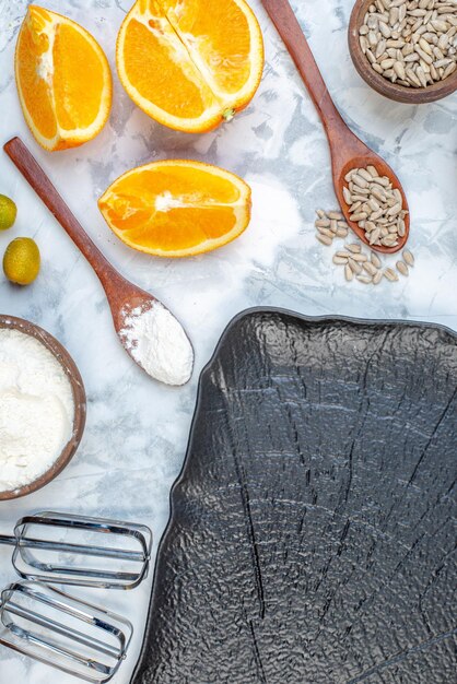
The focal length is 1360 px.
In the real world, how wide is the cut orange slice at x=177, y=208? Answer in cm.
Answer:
5 cm
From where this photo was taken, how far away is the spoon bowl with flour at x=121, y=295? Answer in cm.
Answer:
70 cm
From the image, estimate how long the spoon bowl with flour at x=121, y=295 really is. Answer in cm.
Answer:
15 cm
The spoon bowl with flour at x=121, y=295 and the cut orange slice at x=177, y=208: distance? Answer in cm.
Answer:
6 cm
